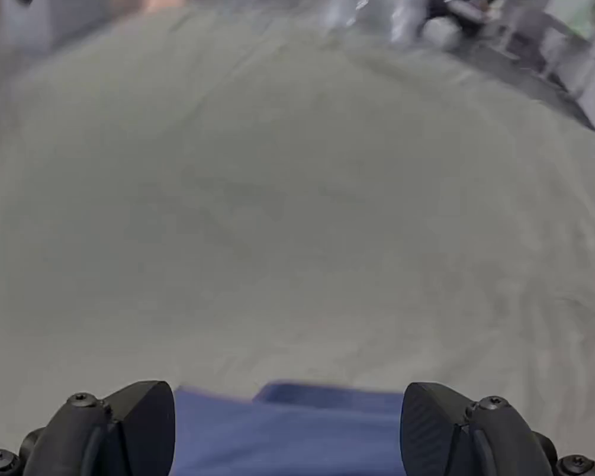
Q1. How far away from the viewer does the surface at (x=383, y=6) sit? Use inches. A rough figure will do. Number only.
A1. 133

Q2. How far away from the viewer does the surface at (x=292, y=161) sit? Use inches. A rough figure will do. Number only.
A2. 16

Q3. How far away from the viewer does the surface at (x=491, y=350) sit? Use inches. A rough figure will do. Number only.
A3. 11

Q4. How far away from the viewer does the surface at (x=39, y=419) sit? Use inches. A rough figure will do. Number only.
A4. 8

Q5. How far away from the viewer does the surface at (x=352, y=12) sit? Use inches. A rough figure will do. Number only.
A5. 116

